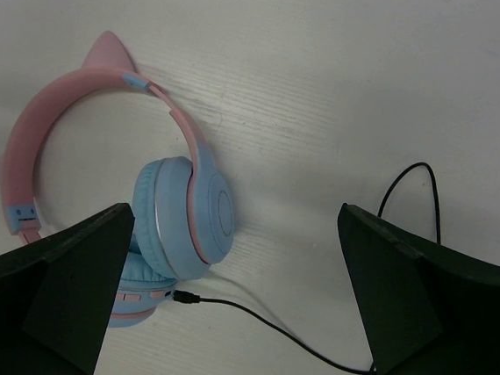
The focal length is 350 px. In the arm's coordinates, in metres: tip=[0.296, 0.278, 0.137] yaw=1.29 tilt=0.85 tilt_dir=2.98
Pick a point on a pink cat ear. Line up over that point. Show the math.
Pink cat ear: pixel (108, 52)
Going straight down, the gripper lands at: (258, 185)
Error right in the image ≈ -0.131 m
Error up in the image ≈ 0.117 m
Image right, in the arm's axes = (cos(yaw), sin(yaw)) = (cos(1.29), sin(1.29)) = (0.277, 0.961)
Image up, in the arm's axes = (-sin(yaw), cos(yaw)) = (-0.961, 0.277)
Move = error right · image right + error up · image up = -0.131 · (0.277, 0.961) + 0.117 · (-0.961, 0.277) = (-0.149, -0.093) m
Target = tip + move = (0.296, 0.278) + (-0.149, -0.093) = (0.147, 0.185) m
Distance to move = √((-0.149)² + (-0.093)²) = 0.176 m
Lined up before the move (within 0.02 m)? 0.176 ≥ 0.02, so no
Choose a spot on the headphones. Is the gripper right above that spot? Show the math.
Headphones: pixel (182, 199)
Going straight down, the gripper lands at: (258, 185)
Error right in the image ≈ -0.044 m
Error up in the image ≈ -0.003 m
Image right, in the arm's axes = (cos(yaw), sin(yaw)) = (cos(1.29), sin(1.29)) = (0.277, 0.961)
Image up, in the arm's axes = (-sin(yaw), cos(yaw)) = (-0.961, 0.277)
Move = error right · image right + error up · image up = -0.044 · (0.277, 0.961) + (-0.003) · (-0.961, 0.277) = (-0.009, -0.043) m
Target = tip + move = (0.296, 0.278) + (-0.009, -0.043) = (0.287, 0.235) m
Distance to move = √((-0.009)² + (-0.043)²) = 0.044 m
Lined up (within 0.02 m)? 0.044 ≥ 0.02, so no
